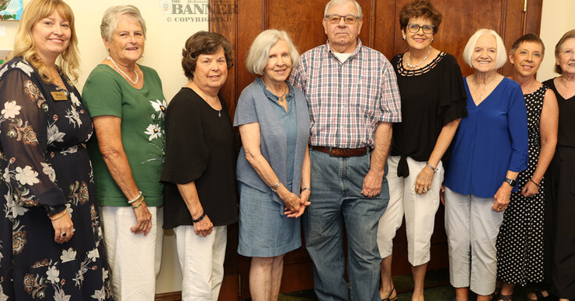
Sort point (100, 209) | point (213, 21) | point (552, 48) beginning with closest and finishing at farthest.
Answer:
point (100, 209) → point (213, 21) → point (552, 48)

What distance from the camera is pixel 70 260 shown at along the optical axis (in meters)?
1.82

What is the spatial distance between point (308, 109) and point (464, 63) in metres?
1.34

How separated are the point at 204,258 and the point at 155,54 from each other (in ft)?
3.47

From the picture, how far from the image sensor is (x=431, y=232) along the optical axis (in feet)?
8.37

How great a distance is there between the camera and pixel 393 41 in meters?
2.78

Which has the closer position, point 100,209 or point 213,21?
point 100,209

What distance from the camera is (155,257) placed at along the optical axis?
219 centimetres

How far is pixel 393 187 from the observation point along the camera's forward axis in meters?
2.52

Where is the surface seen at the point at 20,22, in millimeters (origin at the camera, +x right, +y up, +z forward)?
(-1031, 494, 1780)

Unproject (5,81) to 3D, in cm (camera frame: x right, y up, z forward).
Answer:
(-102, 25, 166)

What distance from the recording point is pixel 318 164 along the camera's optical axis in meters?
2.30

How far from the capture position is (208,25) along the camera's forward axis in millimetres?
2385

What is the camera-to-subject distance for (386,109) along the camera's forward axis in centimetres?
229

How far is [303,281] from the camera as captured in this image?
2.86 metres

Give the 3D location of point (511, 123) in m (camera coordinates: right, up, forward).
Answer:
(1.19, 0.14, 2.37)

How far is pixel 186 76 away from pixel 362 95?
862mm

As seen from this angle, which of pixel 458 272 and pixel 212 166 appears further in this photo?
pixel 458 272

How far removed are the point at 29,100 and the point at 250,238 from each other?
3.69ft

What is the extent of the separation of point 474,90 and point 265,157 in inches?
48.6

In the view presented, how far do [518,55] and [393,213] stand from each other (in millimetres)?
1172

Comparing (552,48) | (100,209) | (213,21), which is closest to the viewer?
(100,209)
